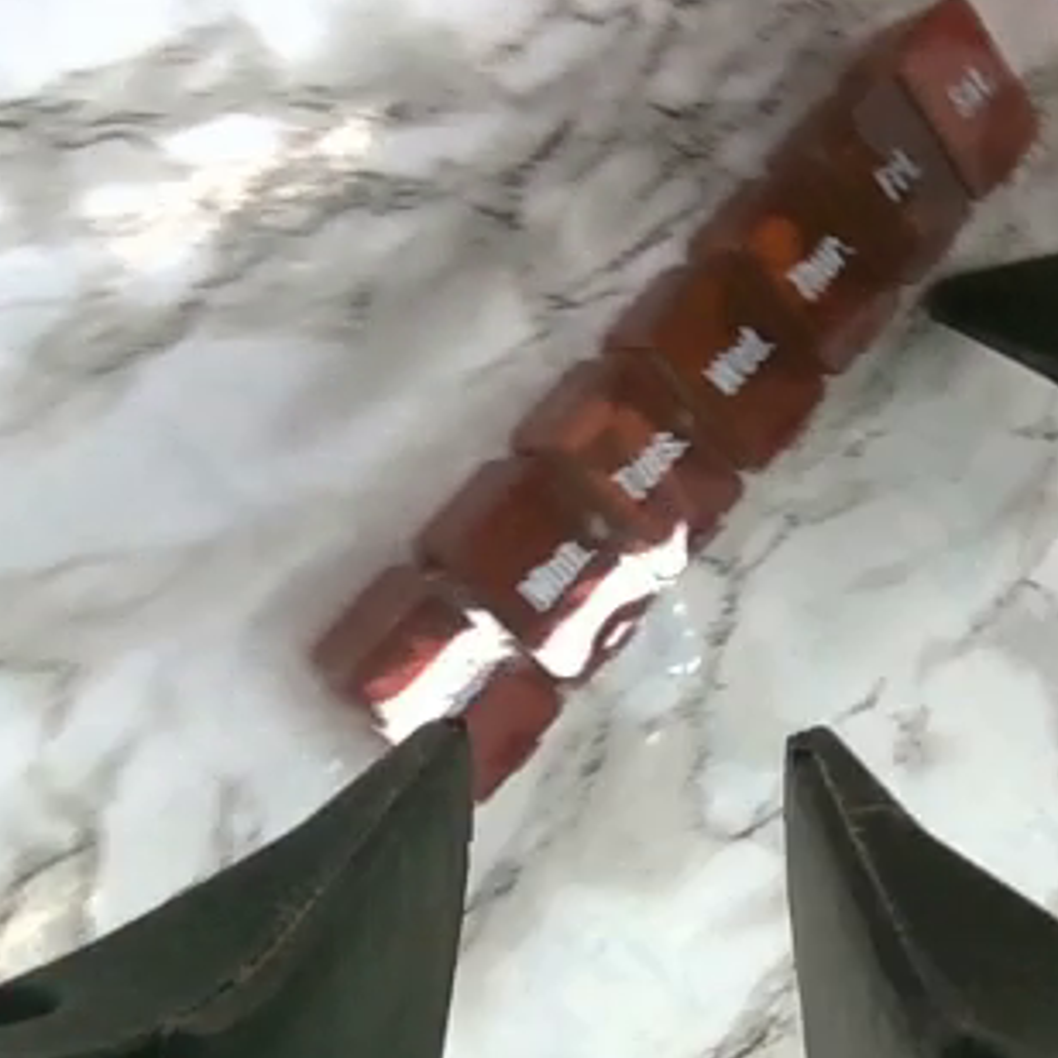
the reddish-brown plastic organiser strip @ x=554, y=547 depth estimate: 248 mm
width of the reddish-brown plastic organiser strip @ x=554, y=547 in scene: 41 mm
